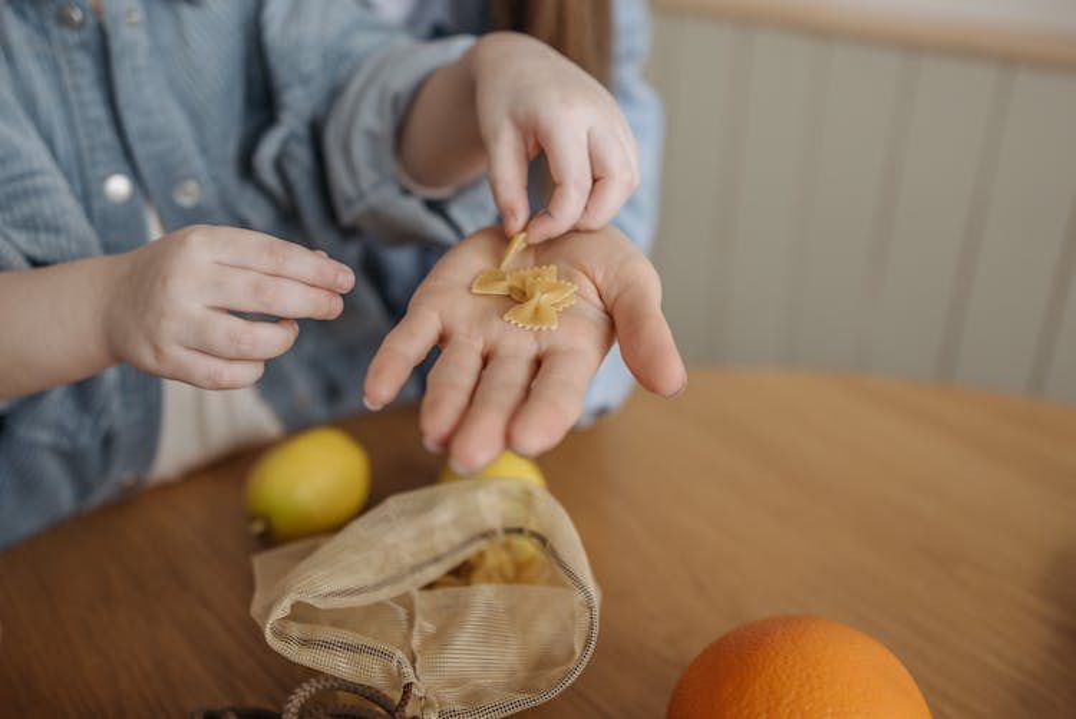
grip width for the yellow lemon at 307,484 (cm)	5.6
